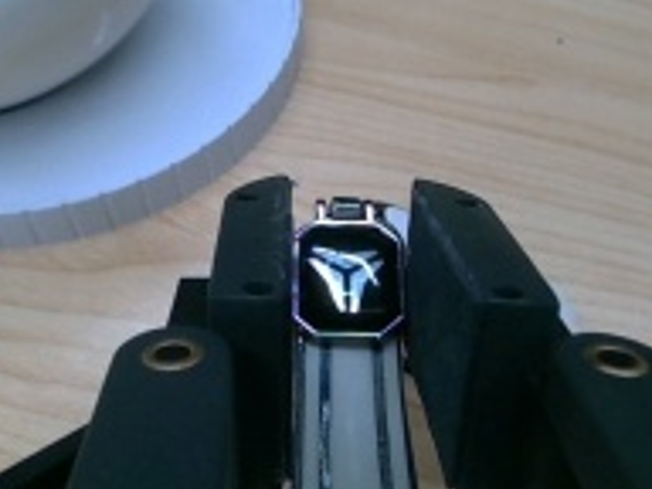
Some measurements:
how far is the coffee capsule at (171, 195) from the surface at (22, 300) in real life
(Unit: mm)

I'd need a view that shows the coffee capsule, and this one doesn't.

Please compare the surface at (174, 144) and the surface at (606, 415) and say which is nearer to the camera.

The surface at (606, 415)

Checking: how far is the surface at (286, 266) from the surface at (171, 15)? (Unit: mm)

169 millimeters

